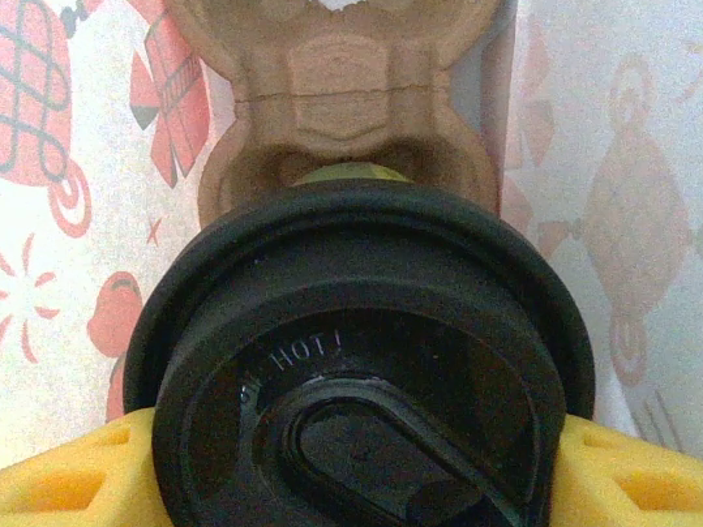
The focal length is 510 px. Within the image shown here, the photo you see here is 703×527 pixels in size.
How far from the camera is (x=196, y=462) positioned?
0.082 meters

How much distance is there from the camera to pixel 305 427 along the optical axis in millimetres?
83

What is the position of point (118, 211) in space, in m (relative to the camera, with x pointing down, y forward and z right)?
(-0.013, 0.129, -0.059)

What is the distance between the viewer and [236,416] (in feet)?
0.268

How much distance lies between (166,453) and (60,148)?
6.6cm

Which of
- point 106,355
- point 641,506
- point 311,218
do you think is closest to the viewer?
point 641,506

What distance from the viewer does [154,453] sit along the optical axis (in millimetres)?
83

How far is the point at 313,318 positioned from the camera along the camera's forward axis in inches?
3.05

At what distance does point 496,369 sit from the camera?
0.079 meters

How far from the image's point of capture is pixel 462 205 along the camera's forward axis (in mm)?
84

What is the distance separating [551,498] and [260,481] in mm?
50

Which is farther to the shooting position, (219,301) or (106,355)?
(106,355)

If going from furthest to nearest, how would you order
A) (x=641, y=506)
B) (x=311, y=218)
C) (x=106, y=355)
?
(x=106, y=355) > (x=311, y=218) > (x=641, y=506)

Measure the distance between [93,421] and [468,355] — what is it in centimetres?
8.5

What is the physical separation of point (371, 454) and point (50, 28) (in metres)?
0.101

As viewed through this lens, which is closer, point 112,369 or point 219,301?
point 219,301

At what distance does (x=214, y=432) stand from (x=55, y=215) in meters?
0.056

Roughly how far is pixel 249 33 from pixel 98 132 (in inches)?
3.04

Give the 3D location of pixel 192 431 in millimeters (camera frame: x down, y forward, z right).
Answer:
(26, 79, -25)

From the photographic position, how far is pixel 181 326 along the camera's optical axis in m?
0.090

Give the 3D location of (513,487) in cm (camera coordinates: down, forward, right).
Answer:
(3.7, 8.5, 2.7)

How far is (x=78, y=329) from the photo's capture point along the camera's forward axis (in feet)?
0.359

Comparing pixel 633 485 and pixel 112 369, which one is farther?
pixel 112 369
